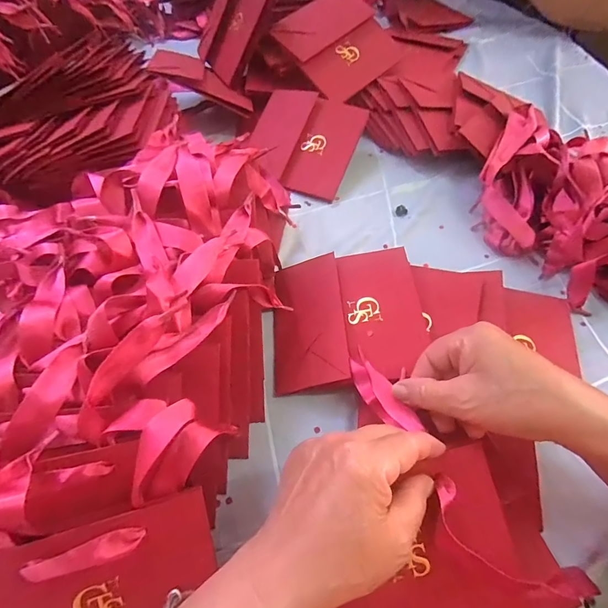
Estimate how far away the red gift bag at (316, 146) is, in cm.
48.2
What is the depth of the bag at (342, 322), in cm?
35.0
